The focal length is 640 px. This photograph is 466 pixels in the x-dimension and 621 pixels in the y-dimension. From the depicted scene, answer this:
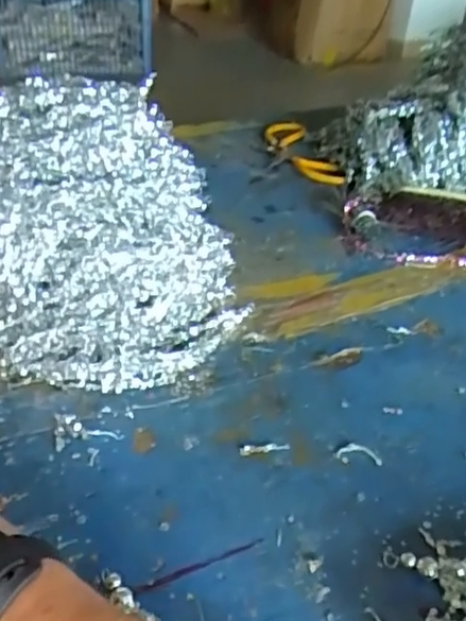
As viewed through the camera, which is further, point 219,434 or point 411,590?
point 219,434

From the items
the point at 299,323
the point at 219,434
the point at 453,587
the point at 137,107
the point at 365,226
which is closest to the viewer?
the point at 453,587

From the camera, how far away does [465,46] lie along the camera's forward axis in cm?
81.4

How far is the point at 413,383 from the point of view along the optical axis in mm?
516

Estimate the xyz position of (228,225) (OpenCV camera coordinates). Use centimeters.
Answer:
(-0.5, -9.2, 71.0)

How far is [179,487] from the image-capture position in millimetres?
416

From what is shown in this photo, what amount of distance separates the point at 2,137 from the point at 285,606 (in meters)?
0.37

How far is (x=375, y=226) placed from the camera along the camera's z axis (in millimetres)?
692

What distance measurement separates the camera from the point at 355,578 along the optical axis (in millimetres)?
367

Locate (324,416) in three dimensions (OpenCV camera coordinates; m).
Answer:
(0.067, 0.078, 0.471)

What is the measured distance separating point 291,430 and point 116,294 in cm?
16.7

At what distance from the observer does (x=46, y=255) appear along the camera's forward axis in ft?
1.57

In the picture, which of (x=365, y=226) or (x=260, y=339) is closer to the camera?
(x=260, y=339)

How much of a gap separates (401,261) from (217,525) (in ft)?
1.25

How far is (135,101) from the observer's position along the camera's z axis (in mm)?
518

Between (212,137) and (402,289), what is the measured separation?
0.43m

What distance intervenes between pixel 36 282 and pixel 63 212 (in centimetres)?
5.6

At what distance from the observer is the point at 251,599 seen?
0.35 meters

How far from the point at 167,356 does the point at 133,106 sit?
0.653ft

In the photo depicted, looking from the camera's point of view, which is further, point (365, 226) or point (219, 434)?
point (365, 226)

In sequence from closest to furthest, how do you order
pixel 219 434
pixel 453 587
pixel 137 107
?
1. pixel 453 587
2. pixel 219 434
3. pixel 137 107

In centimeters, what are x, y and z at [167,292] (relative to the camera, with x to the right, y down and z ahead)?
(-5.3, -1.4, 51.8)

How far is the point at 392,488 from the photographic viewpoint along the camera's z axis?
426 mm
